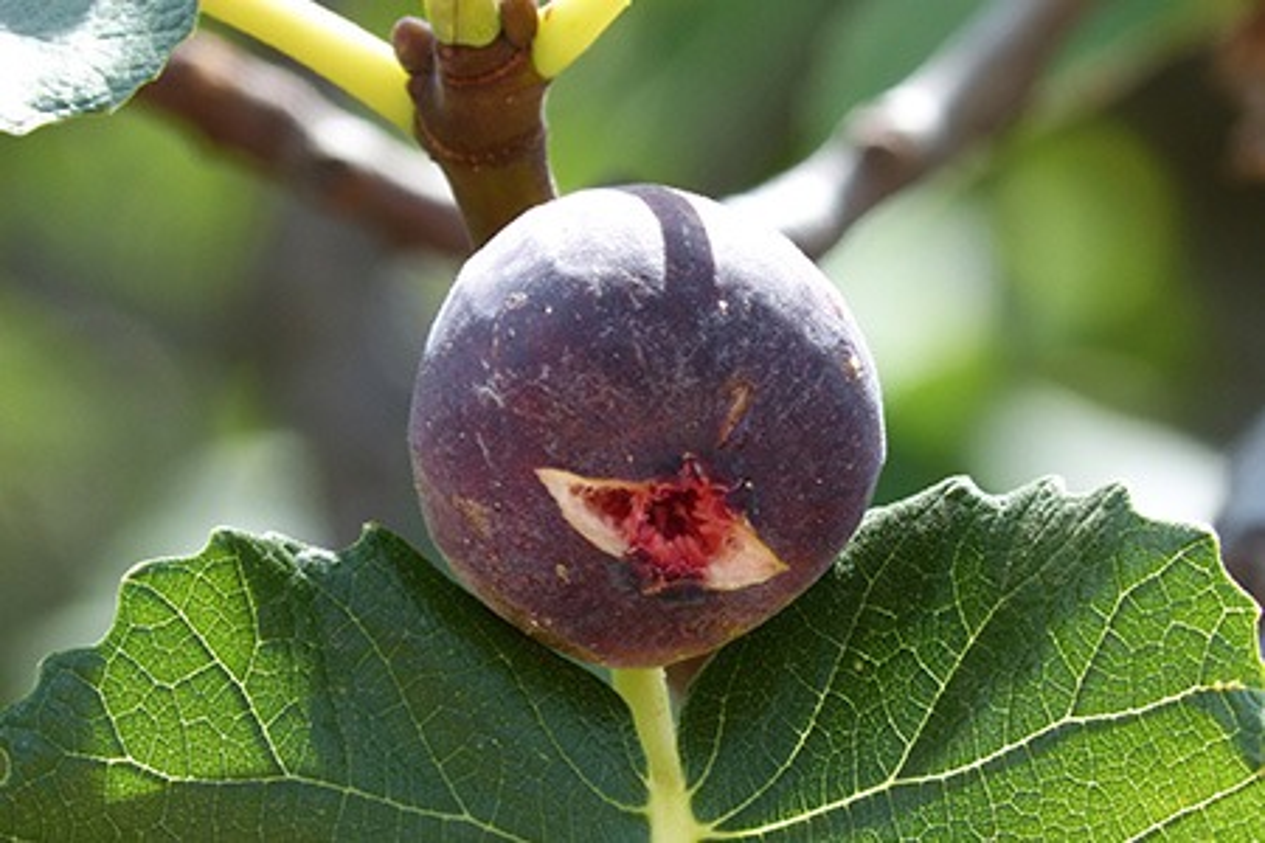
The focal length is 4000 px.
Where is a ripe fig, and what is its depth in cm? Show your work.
Location: (642, 422)
Edges: (614, 664), (670, 192)
Size in pixels = sqrt((670 - 614)^2 + (664 - 192)^2) = 475 px
True size: about 4.5 cm
Distance from the camera = focal length * true size / size in pixels = 4000 * 4.5 / 475 = 37.9 cm
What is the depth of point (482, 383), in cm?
37.6
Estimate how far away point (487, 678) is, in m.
0.41
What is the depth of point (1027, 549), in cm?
41.6
